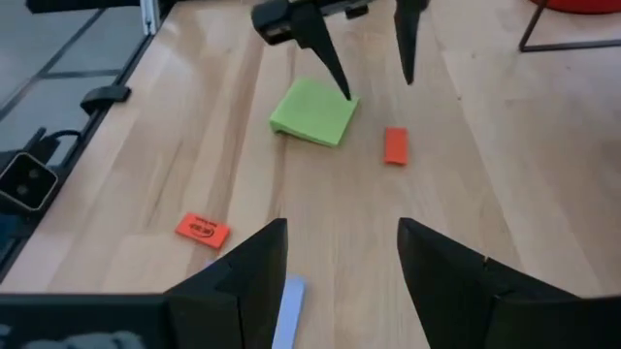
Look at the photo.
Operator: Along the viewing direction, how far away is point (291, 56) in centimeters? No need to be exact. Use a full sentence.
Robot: The estimated depth of point (291, 56) from the camera is 42 cm.
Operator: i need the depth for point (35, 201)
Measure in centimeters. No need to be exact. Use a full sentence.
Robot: From the viewpoint of this photo, point (35, 201) is 29 cm away.
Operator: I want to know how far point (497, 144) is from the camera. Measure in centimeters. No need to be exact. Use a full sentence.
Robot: The range from the camera to point (497, 144) is 30 cm.
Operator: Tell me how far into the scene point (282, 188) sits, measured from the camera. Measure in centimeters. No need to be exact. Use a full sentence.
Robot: The distance from the camera to point (282, 188) is 29 cm.
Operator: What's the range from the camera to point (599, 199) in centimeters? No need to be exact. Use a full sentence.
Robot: From the viewpoint of this photo, point (599, 199) is 26 cm away.
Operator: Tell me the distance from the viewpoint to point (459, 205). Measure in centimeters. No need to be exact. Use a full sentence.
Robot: Point (459, 205) sits 27 cm from the camera.
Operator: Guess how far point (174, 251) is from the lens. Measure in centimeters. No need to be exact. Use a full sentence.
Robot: In this image, the depth of point (174, 251) is roughly 27 cm.
